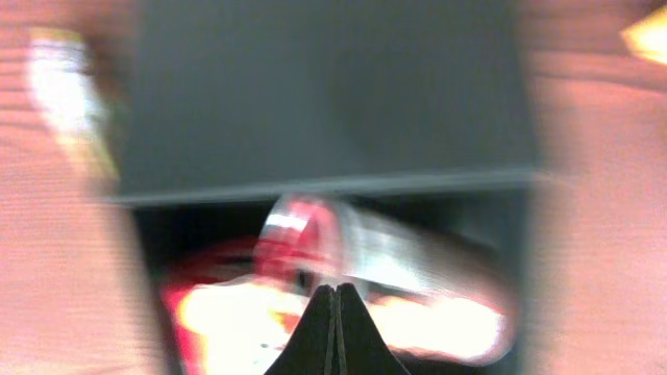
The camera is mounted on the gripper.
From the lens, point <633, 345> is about 23.1cm away.
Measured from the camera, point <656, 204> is 20.9cm away.
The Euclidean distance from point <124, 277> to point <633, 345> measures 37.3cm.
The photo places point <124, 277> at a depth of 26.3cm.
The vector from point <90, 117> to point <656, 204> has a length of 37.8cm.
